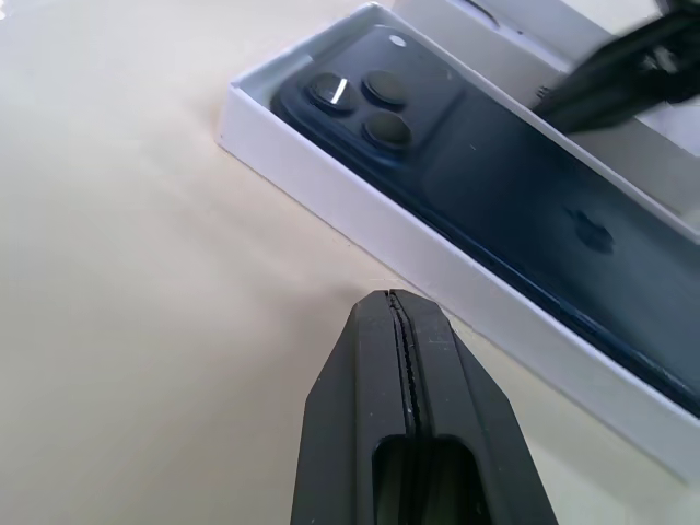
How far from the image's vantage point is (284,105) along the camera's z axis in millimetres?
111

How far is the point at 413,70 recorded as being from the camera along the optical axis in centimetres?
13.7

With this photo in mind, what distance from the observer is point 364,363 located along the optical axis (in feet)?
0.22

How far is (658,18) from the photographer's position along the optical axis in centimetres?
15.8

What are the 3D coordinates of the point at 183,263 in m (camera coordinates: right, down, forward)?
(-0.039, 0.000, 0.099)

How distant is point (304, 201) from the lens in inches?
4.61

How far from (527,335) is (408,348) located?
49 millimetres

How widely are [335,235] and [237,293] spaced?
3.3 centimetres

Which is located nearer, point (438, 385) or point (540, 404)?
point (438, 385)

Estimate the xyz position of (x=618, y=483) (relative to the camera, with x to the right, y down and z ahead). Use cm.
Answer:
(6.7, 5.5, 10.7)

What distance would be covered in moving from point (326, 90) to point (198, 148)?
0.126ft

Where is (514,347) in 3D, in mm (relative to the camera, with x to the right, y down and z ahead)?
(42, 21, 110)

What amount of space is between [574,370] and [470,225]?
0.04 meters

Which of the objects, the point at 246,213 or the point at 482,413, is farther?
the point at 246,213

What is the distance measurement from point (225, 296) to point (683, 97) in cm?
18.0

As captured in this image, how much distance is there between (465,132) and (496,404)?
0.09 meters

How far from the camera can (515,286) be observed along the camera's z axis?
103 mm

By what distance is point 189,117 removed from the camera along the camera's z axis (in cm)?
12.2

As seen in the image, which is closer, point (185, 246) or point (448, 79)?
point (185, 246)

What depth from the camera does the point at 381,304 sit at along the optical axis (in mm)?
84

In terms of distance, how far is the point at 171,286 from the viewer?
0.312 ft

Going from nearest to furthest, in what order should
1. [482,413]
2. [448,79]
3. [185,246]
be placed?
[482,413], [185,246], [448,79]

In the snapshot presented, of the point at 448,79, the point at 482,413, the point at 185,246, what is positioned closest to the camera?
the point at 482,413
